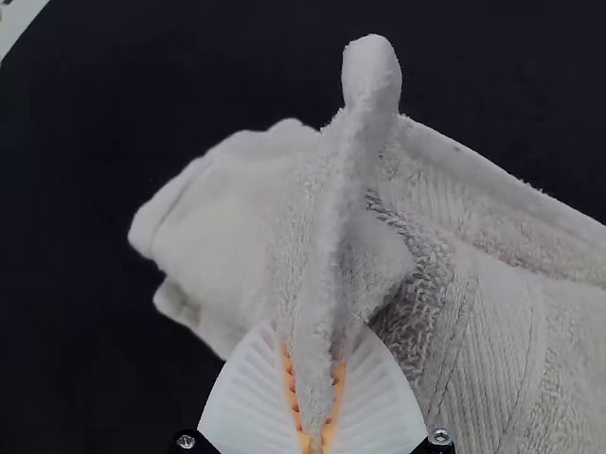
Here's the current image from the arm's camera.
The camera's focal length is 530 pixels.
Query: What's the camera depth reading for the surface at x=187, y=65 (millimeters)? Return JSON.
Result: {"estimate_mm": 320}
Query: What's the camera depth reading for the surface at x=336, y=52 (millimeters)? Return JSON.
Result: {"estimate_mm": 279}
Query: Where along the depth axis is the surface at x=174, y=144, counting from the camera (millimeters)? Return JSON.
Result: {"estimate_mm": 293}
